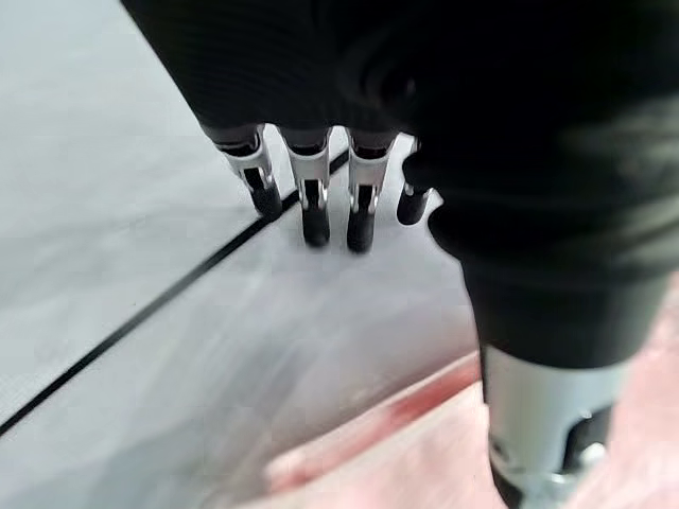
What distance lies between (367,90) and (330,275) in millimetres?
134

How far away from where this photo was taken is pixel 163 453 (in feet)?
0.693

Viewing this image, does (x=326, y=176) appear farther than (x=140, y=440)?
No

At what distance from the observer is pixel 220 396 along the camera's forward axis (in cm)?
20.5

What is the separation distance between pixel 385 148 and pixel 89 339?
20.5 centimetres

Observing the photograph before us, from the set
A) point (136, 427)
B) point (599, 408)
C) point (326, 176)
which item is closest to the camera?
point (599, 408)

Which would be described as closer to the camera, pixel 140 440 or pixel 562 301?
pixel 562 301

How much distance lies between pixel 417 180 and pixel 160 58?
0.058 meters

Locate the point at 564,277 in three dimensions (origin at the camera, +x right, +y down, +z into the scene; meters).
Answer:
(0.039, 0.001, 0.060)

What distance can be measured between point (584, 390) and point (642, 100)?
0.060m

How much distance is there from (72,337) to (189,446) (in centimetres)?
9.7

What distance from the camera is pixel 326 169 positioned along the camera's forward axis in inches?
5.85

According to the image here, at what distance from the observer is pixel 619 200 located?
0.052 m

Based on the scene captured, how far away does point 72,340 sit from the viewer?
0.660 feet

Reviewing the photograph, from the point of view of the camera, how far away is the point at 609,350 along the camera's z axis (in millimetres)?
71

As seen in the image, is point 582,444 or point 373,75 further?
point 582,444

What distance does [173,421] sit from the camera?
0.684 ft

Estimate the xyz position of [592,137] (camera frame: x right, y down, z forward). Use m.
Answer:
(0.036, -0.020, 0.049)

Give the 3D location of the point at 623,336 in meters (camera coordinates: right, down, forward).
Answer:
(0.058, 0.013, 0.069)

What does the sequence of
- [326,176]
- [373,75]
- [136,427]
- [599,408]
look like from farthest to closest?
[136,427] → [326,176] → [599,408] → [373,75]

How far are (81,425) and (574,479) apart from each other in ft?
0.869

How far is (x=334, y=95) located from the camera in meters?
0.071

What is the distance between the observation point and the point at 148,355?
0.204m
